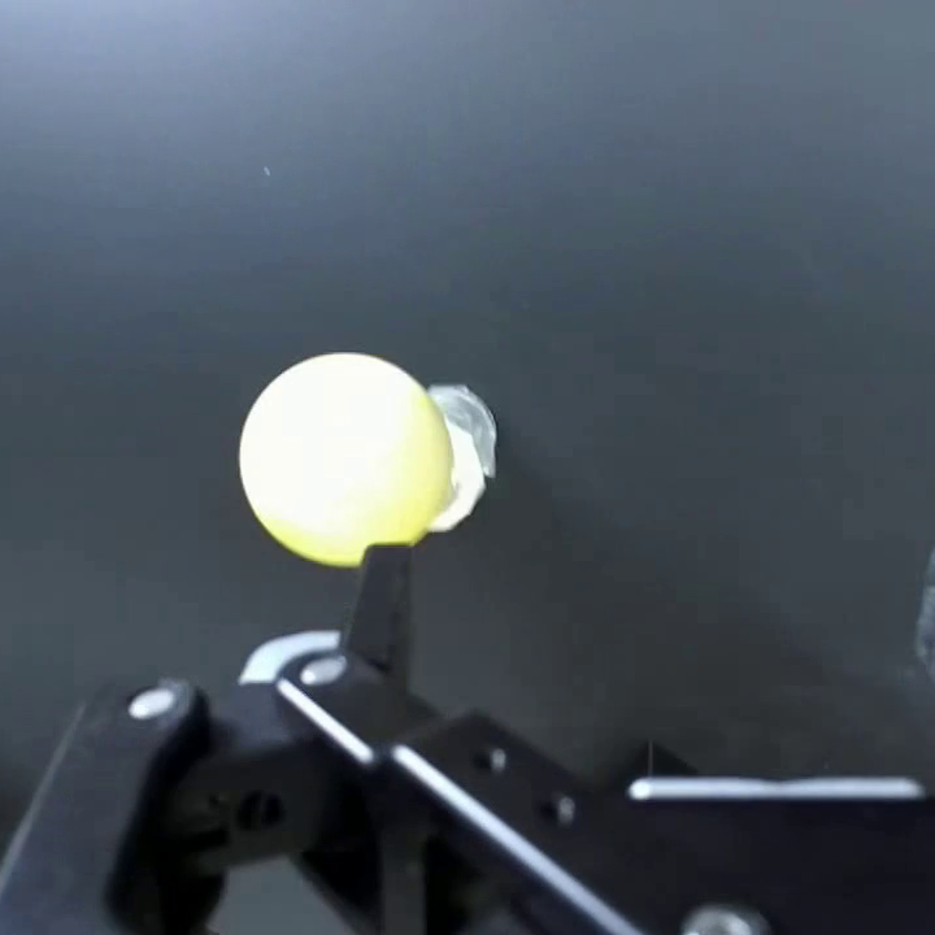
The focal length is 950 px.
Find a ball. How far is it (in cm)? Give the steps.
Position in the image: (346, 457)
Opposite edges: (245, 494), (443, 420)
Span in the image = sqrt((443 - 245)^2 + (494 - 420)^2) = 211 px
True span: about 7.3 cm
Distance = focal length * true span / span in the image = 950 * 7.3 / 211 = 32.9 cm
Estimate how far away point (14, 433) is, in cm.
52.7
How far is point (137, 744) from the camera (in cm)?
10.0
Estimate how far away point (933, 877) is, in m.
0.085
